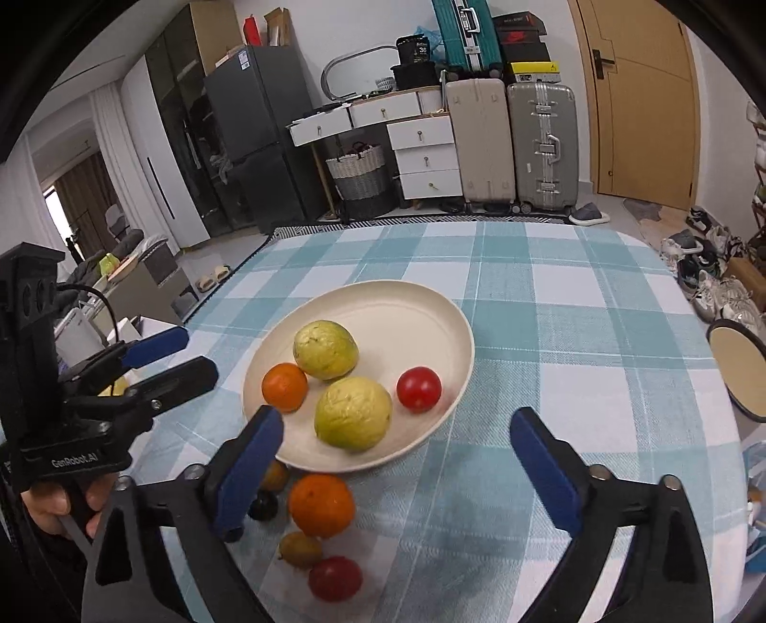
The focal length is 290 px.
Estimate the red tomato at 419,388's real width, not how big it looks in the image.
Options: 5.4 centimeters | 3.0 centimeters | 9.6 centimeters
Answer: 3.0 centimeters
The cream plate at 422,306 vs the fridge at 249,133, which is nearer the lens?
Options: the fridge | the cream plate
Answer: the cream plate
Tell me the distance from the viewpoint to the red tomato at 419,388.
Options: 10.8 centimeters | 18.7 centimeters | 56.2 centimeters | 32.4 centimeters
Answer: 18.7 centimeters
